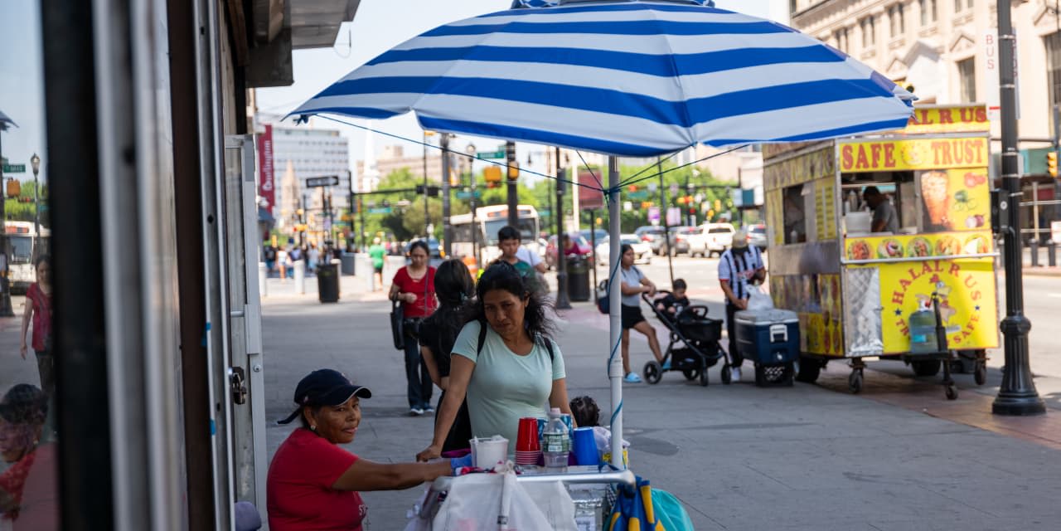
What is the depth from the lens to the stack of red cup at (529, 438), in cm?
435.9
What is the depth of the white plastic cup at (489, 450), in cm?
419.5
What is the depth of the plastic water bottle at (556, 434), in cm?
435.5
